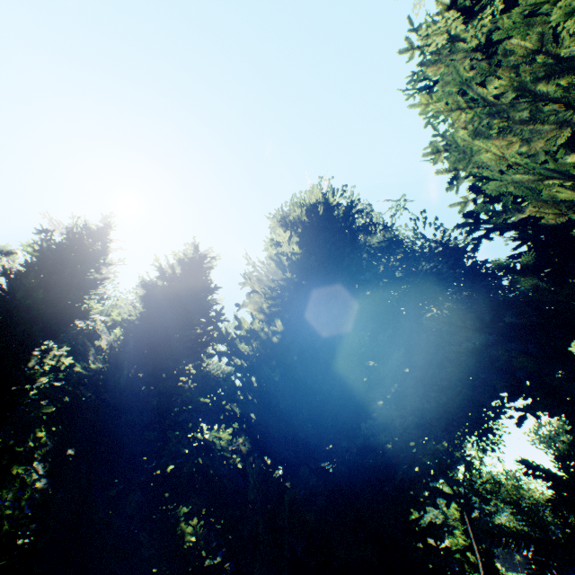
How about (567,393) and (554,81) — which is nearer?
(567,393)

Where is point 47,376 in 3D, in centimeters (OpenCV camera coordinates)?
(-919, 342, 1099)

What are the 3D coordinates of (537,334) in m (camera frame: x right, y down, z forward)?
(4.01, 0.76, 4.61)

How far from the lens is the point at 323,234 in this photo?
35.9 feet

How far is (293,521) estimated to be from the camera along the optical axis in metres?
4.85

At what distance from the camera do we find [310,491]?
5.72m

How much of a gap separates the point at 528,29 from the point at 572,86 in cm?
229

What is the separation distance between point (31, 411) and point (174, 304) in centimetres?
460

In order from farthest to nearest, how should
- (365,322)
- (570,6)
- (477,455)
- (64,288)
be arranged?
(477,455) > (365,322) > (64,288) > (570,6)

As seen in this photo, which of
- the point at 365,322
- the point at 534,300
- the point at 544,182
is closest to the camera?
the point at 544,182

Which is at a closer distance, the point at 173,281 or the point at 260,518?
the point at 260,518

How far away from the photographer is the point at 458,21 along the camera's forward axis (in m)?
8.22

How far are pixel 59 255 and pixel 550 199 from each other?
47.3 feet

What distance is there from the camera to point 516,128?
596cm

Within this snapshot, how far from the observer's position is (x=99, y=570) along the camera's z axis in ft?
18.8

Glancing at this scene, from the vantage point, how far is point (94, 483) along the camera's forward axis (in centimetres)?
727

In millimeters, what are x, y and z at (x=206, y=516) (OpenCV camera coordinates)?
(-1318, 3706, 4660)

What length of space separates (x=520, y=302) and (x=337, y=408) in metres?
4.62

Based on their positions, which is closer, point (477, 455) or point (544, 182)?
point (544, 182)

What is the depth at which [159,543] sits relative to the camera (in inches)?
261

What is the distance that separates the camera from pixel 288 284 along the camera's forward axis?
9.43 m

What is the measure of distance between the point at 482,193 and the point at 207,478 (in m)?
8.64

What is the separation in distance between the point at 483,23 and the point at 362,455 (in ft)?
38.5
